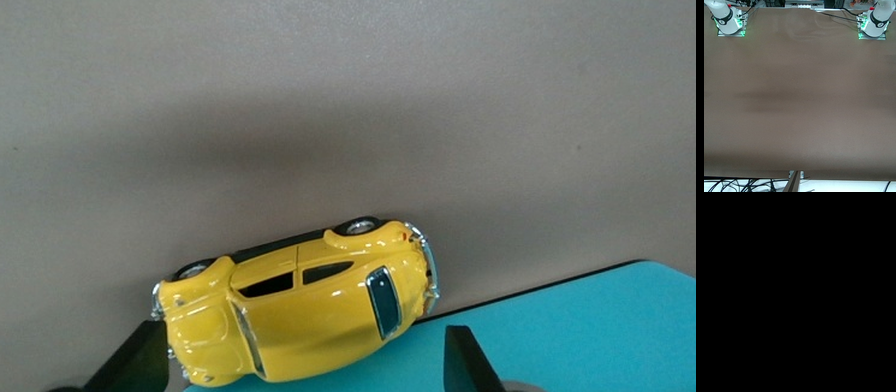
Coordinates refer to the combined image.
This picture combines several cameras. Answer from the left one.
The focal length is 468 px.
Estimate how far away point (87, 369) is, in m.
0.198
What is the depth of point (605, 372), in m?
0.146
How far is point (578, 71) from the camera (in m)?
0.181
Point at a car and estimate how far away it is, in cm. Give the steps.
Pixel: (302, 311)
Endpoints: (281, 241), (316, 374)
Apparent span = sqrt((316 - 281)^2 + (374 - 241)^2) = 138 px
Real span ≈ 5.1 cm
Distance from the camera = focal length * real span / apparent span = 468 * 5.1 / 138 = 17.3 cm
